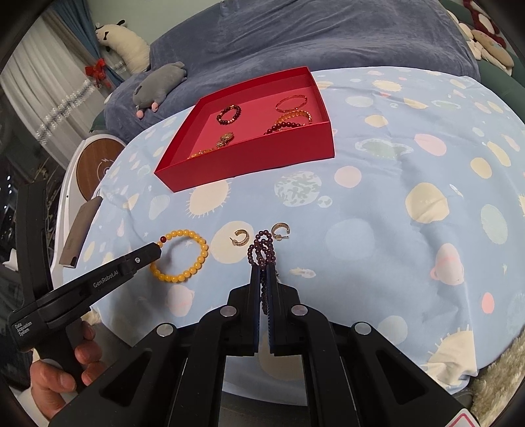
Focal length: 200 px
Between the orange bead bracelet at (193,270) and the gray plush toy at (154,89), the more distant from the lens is the gray plush toy.
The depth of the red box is 8.7 in.
